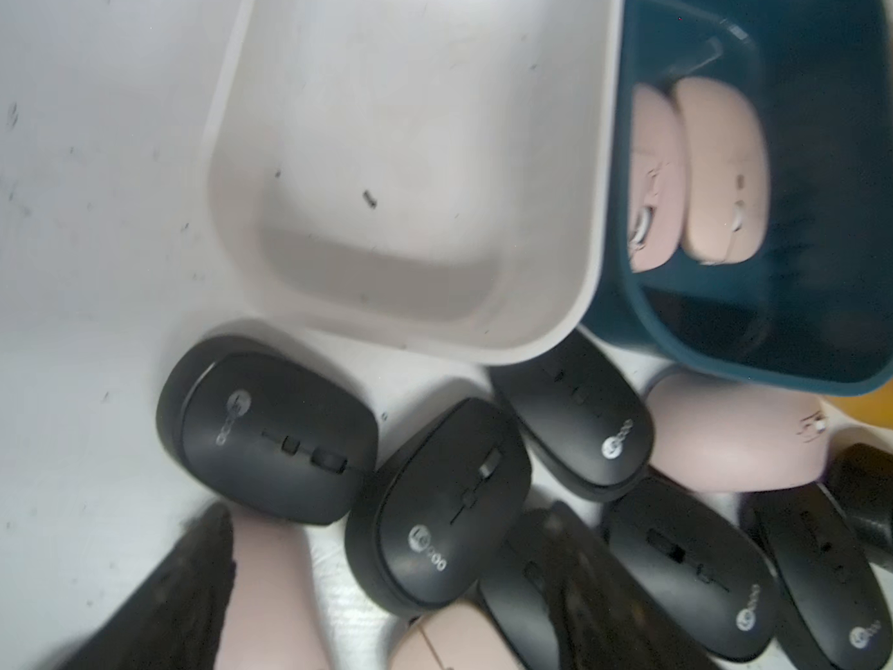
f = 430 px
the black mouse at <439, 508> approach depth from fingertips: 6.2 centimetres
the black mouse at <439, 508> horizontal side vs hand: right
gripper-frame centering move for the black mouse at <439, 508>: right by 2.4 centimetres; down by 8.0 centimetres
